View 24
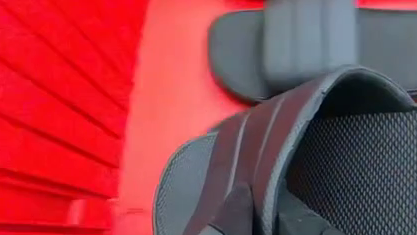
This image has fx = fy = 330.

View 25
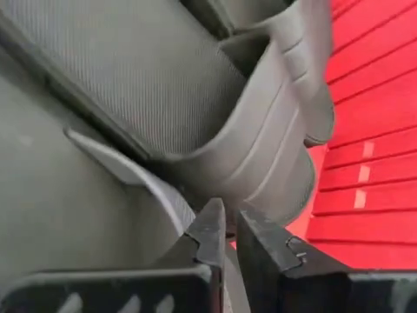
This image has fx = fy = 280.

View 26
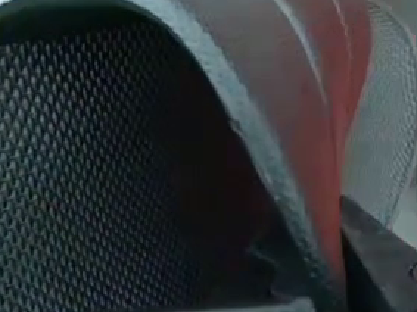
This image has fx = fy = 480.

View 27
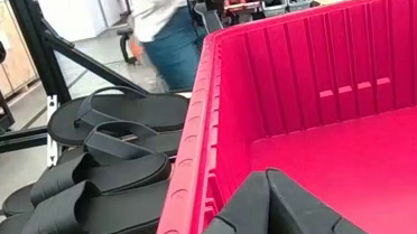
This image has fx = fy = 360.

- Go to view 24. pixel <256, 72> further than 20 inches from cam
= No
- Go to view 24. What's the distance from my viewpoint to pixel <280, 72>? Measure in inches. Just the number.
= 11.8
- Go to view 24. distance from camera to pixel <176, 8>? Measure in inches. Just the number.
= 16.6
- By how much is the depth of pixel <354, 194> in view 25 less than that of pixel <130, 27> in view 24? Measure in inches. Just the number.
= 3.7
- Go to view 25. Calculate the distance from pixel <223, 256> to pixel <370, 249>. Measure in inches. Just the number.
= 9.3
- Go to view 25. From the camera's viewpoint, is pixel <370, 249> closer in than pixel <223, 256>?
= No
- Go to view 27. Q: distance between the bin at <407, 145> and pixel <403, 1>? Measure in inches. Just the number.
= 7.4
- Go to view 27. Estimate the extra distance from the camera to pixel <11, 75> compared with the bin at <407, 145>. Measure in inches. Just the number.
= 141.9
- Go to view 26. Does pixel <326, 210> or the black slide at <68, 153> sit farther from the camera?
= black slide at <68, 153>
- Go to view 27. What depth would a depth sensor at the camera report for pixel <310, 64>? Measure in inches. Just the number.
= 19.0
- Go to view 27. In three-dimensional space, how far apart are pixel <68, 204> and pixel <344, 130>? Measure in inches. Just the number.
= 14.8
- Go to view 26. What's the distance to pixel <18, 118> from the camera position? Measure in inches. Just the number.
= 3.7
